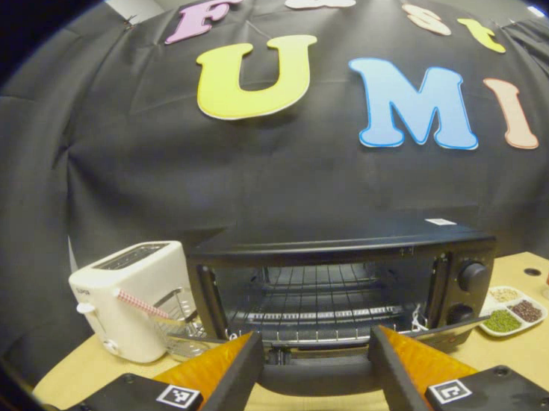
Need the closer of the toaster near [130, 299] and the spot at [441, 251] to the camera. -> spot at [441, 251]
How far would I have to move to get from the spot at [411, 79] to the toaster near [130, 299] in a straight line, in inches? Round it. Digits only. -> 33
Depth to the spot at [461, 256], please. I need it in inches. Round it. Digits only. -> 7
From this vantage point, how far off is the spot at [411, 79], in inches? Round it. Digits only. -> 20
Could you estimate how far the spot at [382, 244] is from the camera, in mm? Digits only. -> 211
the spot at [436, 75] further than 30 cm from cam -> yes
